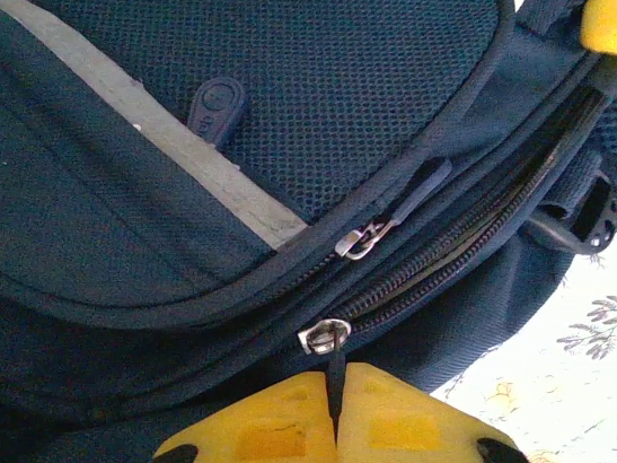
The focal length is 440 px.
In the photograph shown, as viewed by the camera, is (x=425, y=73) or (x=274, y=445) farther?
(x=425, y=73)

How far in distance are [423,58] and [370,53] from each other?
15mm

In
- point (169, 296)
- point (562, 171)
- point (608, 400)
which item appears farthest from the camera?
point (608, 400)

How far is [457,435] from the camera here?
64mm

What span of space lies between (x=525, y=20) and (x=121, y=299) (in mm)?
144

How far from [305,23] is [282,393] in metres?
0.10

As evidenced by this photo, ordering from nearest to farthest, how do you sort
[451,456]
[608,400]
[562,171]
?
[451,456], [562,171], [608,400]

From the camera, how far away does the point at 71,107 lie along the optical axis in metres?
0.11

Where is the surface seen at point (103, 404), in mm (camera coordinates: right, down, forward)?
(-56, 48, 123)

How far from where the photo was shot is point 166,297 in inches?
4.19

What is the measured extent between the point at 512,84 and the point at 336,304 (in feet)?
0.29

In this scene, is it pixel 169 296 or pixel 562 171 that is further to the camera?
pixel 562 171

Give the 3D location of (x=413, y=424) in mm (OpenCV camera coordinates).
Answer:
(17, 32, 71)

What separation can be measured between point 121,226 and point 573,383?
0.21 meters

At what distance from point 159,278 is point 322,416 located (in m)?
0.06

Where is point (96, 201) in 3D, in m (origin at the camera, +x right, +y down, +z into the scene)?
(-0.053, -0.007, 0.112)

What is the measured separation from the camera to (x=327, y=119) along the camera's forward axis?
4.68 inches

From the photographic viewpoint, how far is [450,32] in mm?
122

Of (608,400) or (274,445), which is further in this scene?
(608,400)

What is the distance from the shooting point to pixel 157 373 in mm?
119

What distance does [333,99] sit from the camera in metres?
0.12

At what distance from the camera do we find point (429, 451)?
0.06 m

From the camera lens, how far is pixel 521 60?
13.6cm
